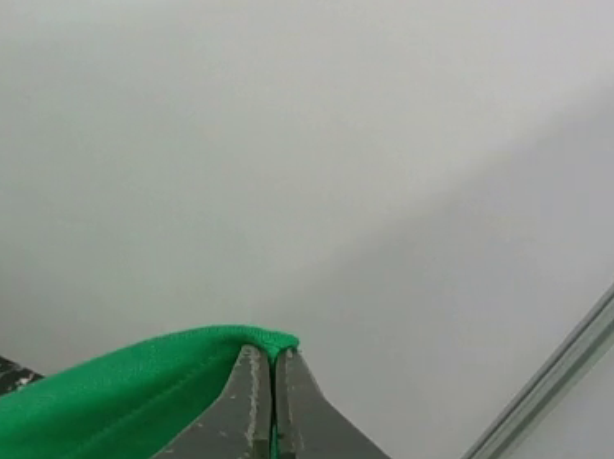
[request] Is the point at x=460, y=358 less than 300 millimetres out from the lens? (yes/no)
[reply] No.
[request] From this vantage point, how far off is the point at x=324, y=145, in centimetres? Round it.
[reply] Approx. 66 centimetres.
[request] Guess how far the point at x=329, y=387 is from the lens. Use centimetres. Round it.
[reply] Approx. 79 centimetres.
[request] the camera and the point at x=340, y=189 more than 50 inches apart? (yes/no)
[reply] No.
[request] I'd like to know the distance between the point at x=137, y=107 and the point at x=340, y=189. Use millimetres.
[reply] Approx. 226 millimetres.
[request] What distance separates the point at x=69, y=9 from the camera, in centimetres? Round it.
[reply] Approx. 63 centimetres.
